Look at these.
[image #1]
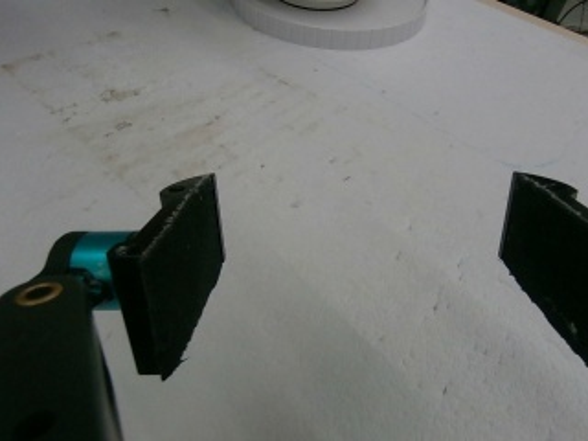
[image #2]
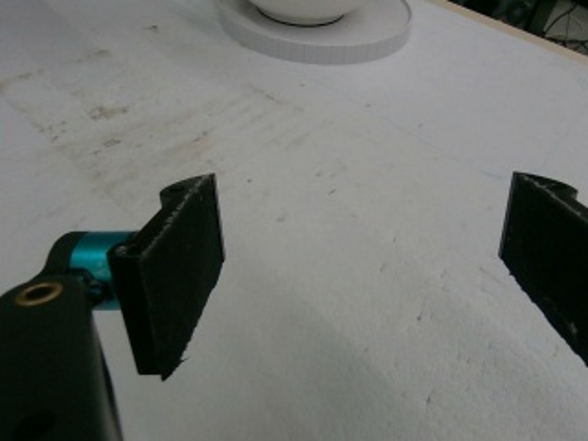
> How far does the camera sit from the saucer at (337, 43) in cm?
29.4
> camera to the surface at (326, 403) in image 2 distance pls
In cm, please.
14.1
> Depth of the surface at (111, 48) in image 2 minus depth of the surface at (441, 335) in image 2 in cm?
14.4
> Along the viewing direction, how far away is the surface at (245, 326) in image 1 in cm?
15.4
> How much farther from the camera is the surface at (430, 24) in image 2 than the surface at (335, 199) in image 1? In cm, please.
16.0
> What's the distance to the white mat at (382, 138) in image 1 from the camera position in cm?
22.8
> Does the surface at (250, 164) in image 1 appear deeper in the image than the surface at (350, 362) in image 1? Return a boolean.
true
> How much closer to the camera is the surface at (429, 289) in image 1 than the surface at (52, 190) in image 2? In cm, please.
4.2
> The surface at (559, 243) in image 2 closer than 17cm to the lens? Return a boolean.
true
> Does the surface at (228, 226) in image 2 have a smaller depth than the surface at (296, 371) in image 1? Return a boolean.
false
